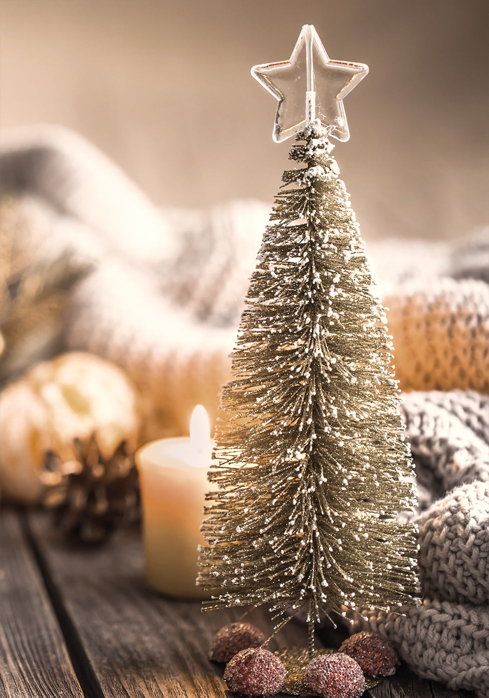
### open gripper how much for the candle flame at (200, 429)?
0.8 centimetres

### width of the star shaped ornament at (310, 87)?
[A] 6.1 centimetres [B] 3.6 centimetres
[B] 3.6 centimetres

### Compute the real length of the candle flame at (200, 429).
1.8 centimetres

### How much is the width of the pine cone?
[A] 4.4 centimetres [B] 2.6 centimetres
[A] 4.4 centimetres

